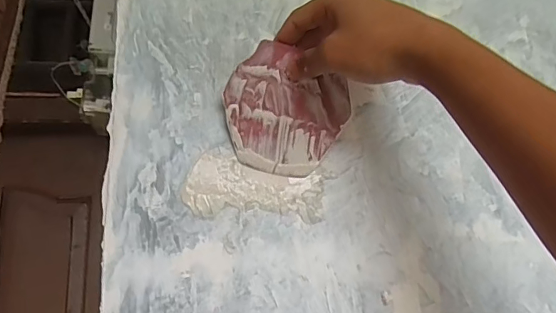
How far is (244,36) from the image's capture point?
40.9 cm

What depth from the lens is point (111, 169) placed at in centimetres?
36.6

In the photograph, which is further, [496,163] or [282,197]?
[282,197]

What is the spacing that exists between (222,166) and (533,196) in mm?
222

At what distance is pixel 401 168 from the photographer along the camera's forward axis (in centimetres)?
39.2

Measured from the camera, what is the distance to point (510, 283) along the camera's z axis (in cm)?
37.5

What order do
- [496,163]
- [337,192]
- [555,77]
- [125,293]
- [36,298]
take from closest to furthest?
1. [496,163]
2. [125,293]
3. [337,192]
4. [555,77]
5. [36,298]

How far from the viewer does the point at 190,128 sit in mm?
381

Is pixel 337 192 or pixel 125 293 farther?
pixel 337 192

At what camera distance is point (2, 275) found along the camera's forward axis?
876 millimetres

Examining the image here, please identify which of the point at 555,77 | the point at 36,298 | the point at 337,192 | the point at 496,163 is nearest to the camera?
the point at 496,163

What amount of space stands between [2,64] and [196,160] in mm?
198

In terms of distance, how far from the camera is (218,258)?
35.8 centimetres

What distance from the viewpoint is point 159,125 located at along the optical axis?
14.91 inches

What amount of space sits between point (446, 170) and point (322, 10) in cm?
17.1

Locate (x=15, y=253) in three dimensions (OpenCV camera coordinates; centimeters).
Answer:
(-50.5, 18.7, 89.6)

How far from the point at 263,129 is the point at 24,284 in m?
0.752

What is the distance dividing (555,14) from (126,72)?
1.328ft

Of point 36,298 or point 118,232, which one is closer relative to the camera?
point 118,232

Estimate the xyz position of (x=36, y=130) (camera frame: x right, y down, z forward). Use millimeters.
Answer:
(-478, -51, 920)

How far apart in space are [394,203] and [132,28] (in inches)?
10.49

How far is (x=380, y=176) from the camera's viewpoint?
38.8cm

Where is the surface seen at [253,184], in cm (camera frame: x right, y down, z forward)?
(-2.0, 2.3, 37.4)
